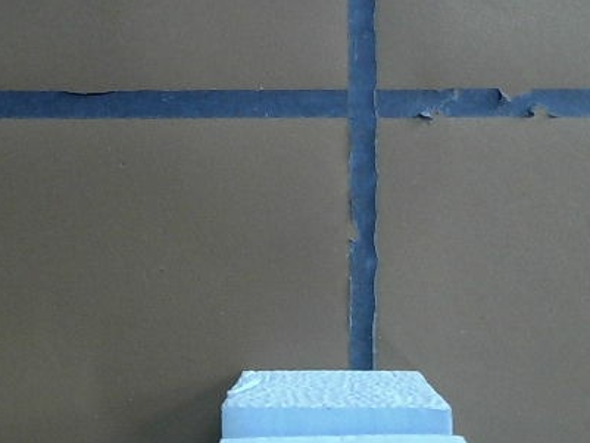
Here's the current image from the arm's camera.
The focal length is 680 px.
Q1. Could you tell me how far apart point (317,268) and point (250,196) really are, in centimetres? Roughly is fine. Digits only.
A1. 3

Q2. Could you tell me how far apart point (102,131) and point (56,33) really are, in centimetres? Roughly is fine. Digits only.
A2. 4

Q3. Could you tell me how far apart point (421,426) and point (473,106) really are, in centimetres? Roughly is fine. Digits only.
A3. 11

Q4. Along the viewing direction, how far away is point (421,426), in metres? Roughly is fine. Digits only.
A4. 0.18

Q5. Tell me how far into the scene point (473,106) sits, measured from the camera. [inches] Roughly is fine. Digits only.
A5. 9

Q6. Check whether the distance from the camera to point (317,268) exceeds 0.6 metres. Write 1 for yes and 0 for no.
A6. 0

